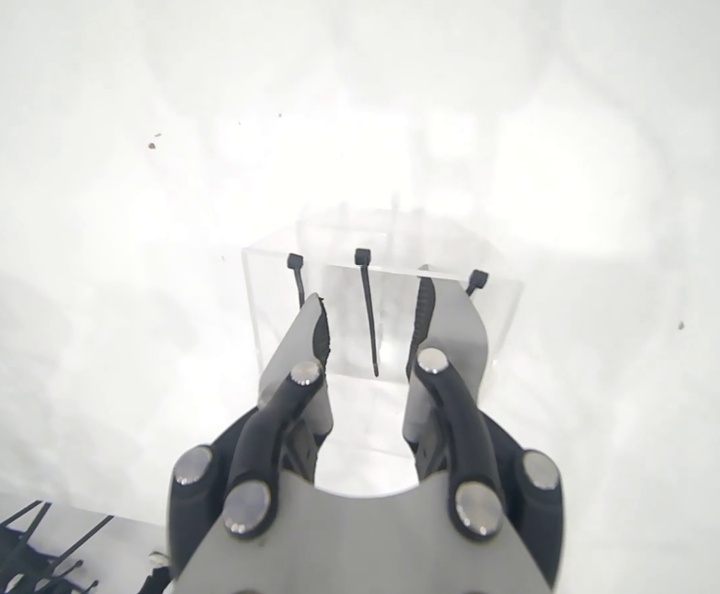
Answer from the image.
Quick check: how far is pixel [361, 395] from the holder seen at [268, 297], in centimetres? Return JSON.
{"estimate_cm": 7.9}
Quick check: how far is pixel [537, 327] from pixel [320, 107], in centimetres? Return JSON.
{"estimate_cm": 13.3}
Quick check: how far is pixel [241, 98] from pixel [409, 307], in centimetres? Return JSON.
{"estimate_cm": 11.0}
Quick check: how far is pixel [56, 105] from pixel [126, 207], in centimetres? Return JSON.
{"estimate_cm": 4.5}
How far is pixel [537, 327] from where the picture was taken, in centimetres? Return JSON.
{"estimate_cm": 13.8}
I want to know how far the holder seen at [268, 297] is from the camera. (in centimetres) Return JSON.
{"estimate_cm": 15.9}
